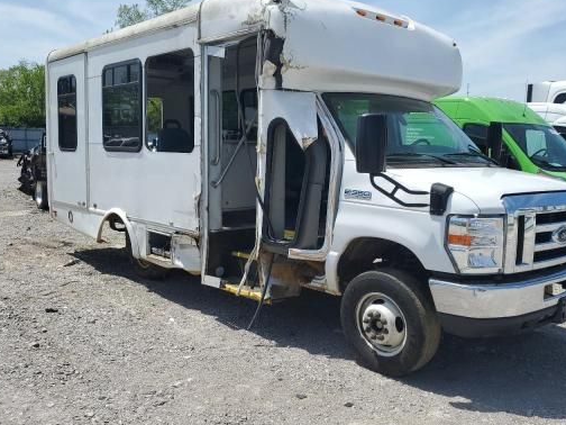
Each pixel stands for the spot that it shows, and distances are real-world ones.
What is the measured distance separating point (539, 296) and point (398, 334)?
3.50 feet

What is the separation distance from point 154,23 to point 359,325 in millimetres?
3946

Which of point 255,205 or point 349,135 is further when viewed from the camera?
point 255,205

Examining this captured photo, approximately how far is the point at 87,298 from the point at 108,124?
2.12 m

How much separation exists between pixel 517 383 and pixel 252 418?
2.15 m

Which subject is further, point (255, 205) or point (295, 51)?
point (255, 205)

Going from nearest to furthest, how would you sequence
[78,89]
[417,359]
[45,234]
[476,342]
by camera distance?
[417,359], [476,342], [78,89], [45,234]

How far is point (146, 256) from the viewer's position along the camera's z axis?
7.35 meters

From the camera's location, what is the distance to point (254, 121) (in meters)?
7.05

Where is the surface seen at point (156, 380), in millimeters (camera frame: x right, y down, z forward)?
(-973, 1293, 4950)

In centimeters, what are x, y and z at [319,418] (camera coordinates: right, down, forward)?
(25, 140, 434)

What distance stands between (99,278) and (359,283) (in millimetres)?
4436

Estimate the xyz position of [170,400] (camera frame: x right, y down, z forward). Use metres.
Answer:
(-0.81, 1.34, 4.58)

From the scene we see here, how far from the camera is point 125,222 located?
7617 mm

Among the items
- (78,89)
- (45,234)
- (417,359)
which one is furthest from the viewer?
(45,234)

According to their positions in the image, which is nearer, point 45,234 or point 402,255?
point 402,255

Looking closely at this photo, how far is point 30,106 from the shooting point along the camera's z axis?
66.8m

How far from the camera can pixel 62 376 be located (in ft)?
16.5

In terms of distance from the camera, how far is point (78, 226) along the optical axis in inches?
348

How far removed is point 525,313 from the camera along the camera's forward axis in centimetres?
457

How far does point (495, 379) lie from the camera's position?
509cm

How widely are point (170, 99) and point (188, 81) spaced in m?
0.60

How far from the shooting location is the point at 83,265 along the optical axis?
908 centimetres
